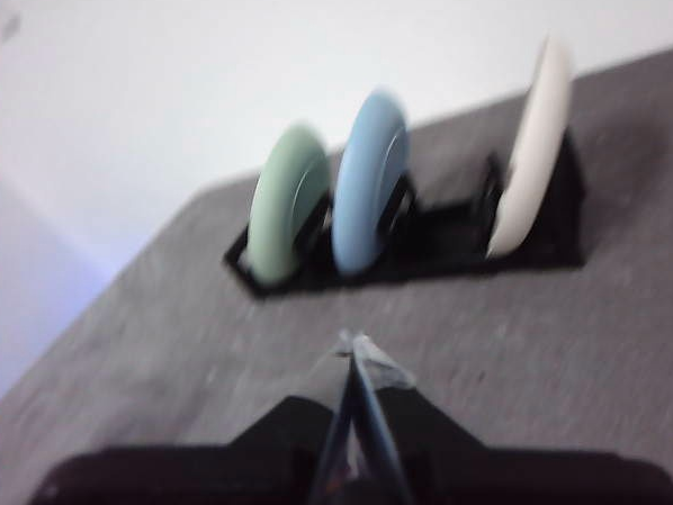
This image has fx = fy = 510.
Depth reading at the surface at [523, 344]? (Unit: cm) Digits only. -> 41.0
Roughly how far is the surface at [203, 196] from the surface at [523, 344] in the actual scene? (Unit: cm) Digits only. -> 87.0
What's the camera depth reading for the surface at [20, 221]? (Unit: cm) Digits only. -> 136.2
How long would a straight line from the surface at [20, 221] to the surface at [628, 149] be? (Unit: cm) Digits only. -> 140.7
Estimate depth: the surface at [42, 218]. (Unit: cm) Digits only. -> 140.8
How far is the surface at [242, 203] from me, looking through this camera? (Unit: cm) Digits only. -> 97.1
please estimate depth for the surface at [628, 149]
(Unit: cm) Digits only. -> 52.8
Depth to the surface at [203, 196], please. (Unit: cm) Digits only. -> 113.0
